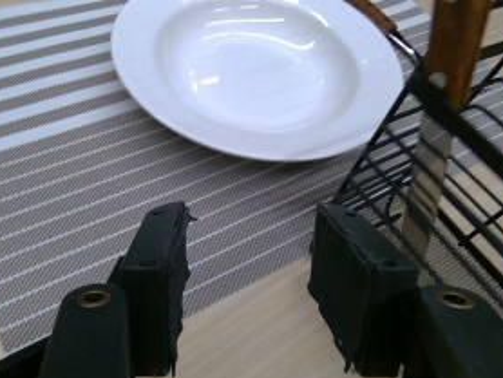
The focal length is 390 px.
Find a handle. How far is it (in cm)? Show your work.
Pixel: (451, 31)
Opposite edges: (430, 43), (477, 55)
Size in the image = √((477 - 430)² + (55 - 43)²) = 49 px
True size ≈ 1.4 cm
Depth = focal length × true size / size in the image = 390 × 1.4 / 49 = 11.1 cm
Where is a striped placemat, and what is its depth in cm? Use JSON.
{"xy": [60, 160], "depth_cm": 25.4}
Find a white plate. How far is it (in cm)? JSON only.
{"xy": [265, 76], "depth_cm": 30.7}
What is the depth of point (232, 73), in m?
0.304
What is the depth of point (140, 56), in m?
0.268
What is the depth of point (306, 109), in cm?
29.3
